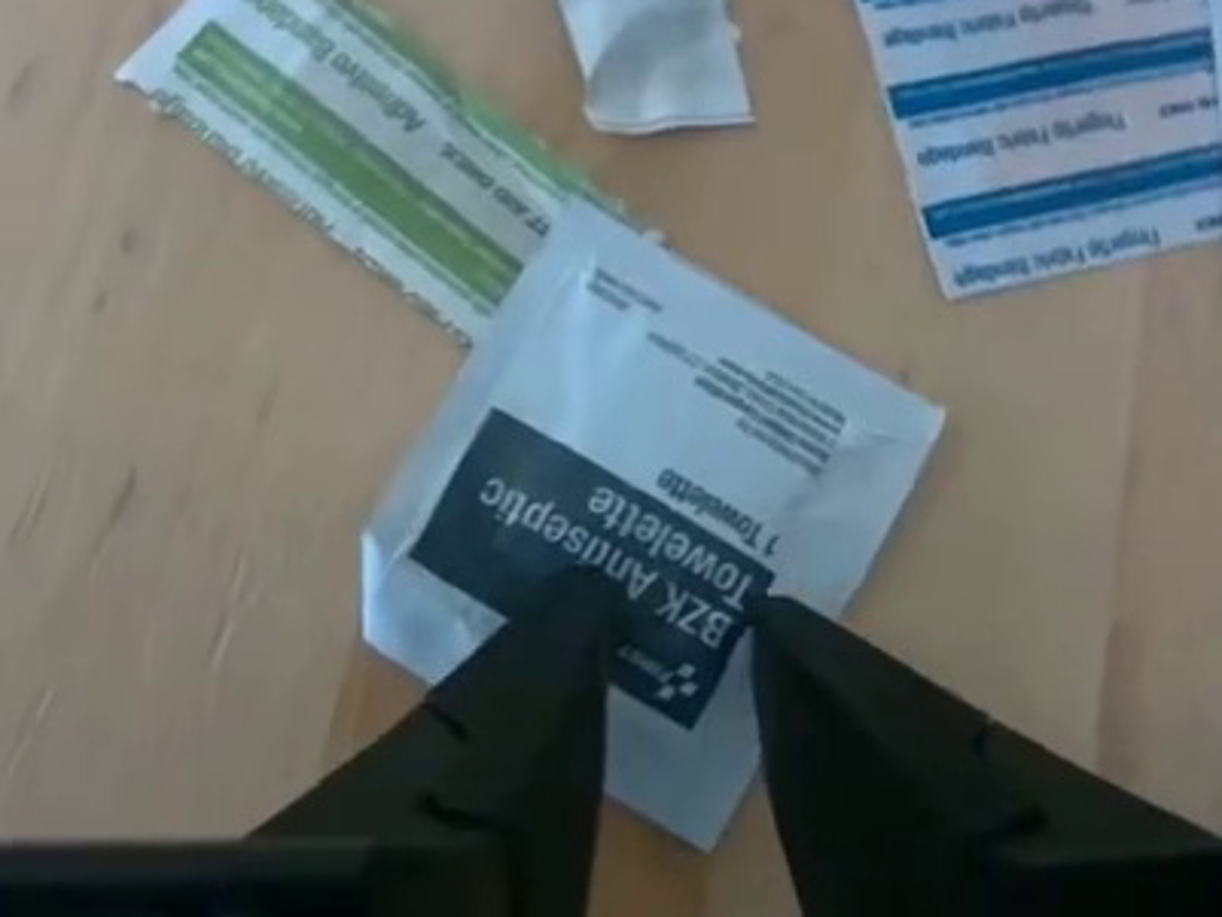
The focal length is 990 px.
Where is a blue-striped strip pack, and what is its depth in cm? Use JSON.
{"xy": [1031, 1], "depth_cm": 12.6}
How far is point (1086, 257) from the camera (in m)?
0.122
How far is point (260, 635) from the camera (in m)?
0.104
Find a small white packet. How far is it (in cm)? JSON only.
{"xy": [665, 443], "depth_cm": 11.2}
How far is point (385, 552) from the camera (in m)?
0.106
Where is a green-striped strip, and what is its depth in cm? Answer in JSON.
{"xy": [434, 230], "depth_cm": 11.1}
